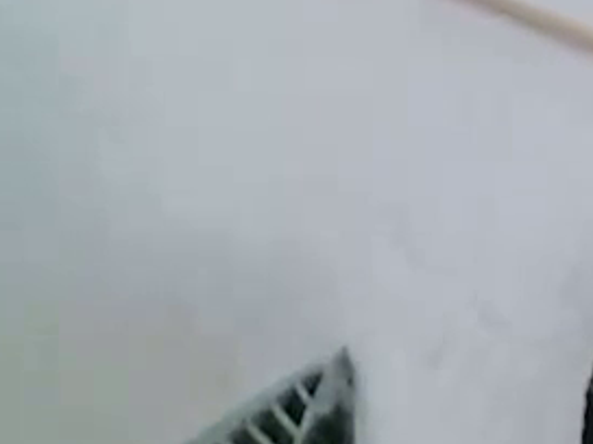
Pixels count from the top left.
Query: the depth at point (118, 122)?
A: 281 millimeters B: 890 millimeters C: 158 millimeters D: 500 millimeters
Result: A
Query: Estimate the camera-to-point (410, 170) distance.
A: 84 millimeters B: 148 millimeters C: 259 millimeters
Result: C
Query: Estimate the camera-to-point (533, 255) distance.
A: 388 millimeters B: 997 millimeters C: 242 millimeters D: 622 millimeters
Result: C
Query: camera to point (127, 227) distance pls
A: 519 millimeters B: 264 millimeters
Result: B
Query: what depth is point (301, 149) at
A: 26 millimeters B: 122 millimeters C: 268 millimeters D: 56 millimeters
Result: C
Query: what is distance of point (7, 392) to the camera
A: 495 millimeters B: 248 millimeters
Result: B
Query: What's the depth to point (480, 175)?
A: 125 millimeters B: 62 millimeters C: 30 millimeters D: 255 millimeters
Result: D
